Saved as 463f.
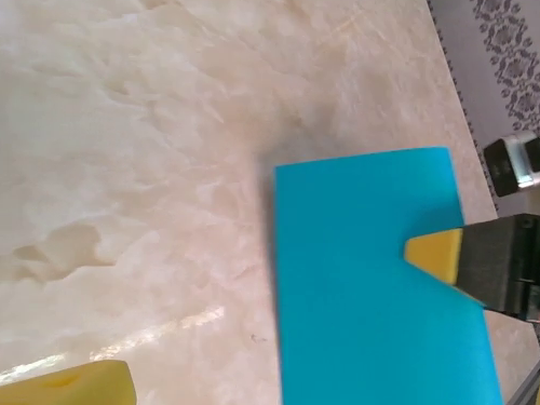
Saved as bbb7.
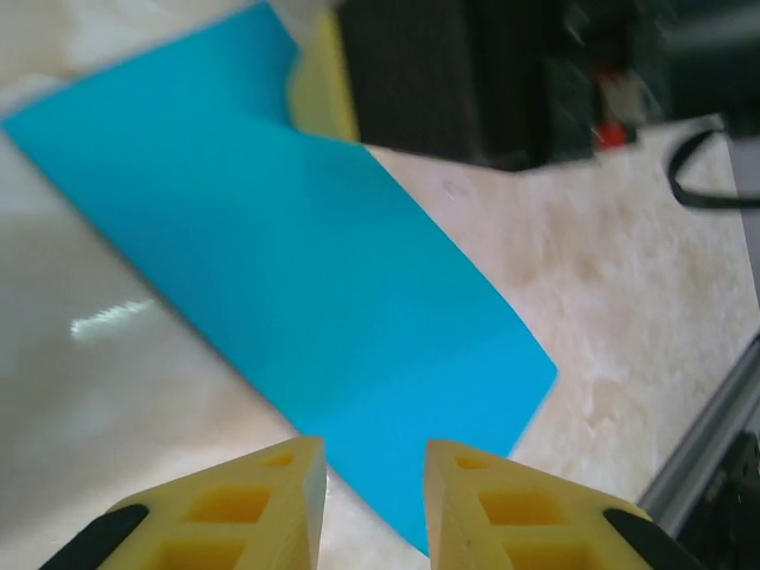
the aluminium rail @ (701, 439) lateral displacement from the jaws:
Right by 10 inches.
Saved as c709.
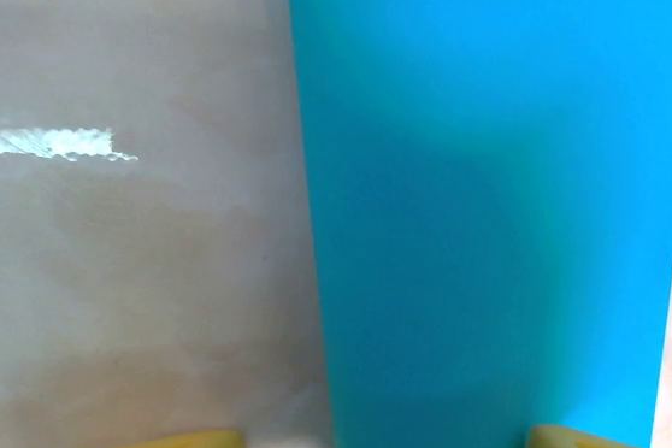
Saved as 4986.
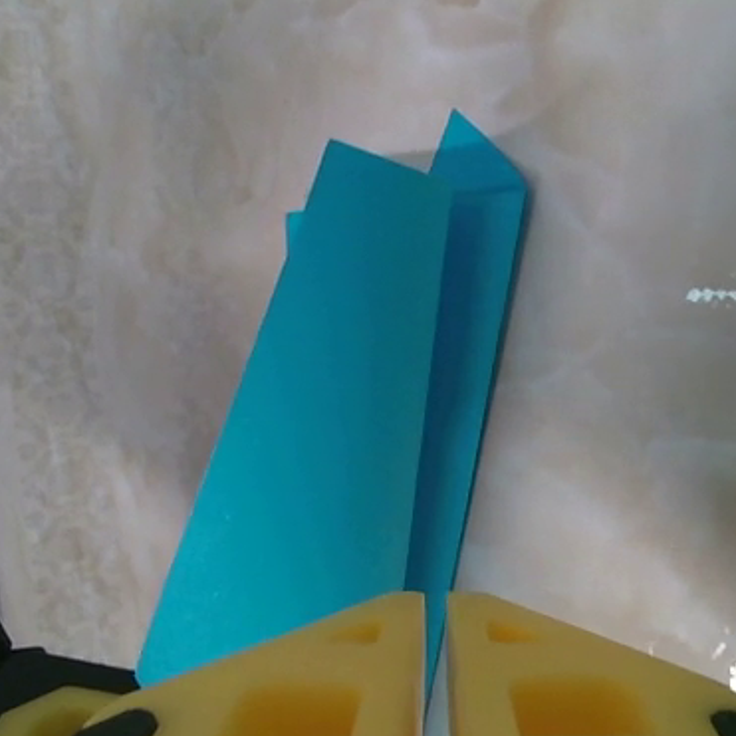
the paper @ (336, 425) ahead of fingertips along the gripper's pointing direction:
1 inch.
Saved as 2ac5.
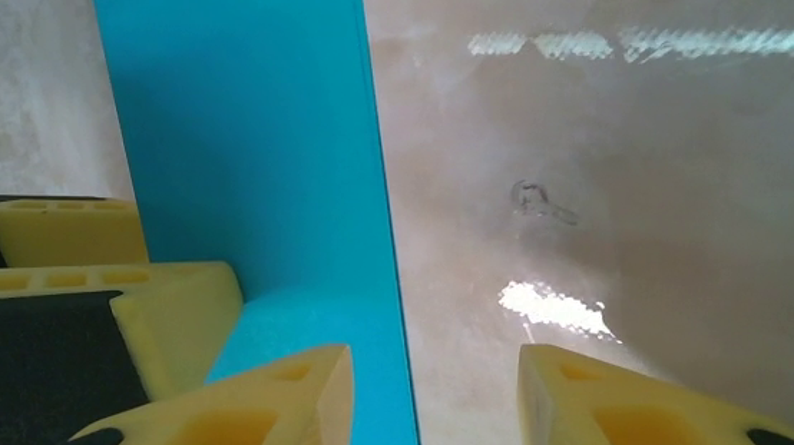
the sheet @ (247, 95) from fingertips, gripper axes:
Left by 2 inches, up by 1 inch and forward by 3 inches.
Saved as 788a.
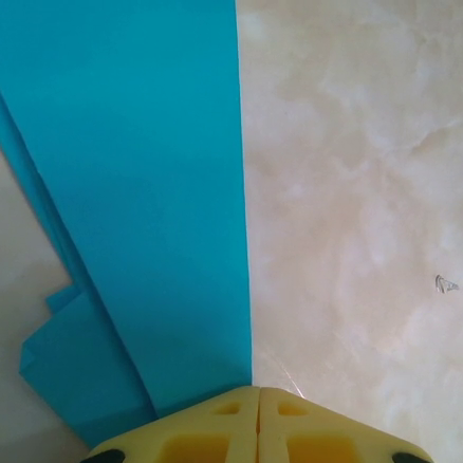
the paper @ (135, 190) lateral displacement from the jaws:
Left by 1 inch.
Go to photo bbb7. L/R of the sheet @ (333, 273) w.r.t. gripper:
Left.
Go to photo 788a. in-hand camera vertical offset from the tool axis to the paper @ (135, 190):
Up by 2 inches.
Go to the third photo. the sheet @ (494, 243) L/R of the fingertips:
Right.
